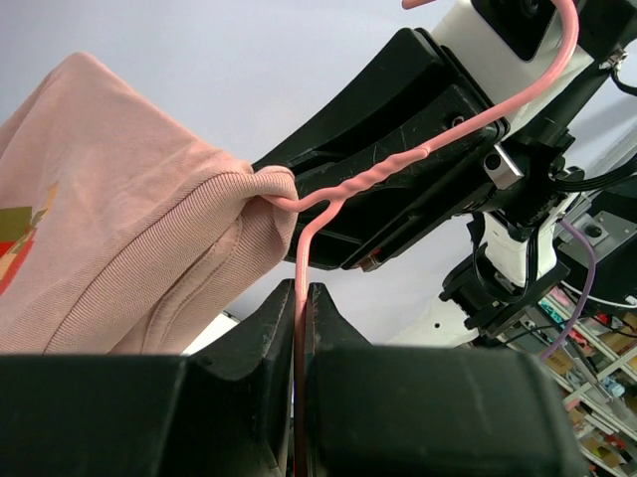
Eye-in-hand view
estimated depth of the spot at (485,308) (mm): 473
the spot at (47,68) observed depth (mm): 575
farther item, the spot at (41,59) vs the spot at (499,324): spot at (41,59)
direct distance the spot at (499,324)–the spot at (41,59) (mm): 736
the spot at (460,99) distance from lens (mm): 140
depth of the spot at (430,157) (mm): 146
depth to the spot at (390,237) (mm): 189
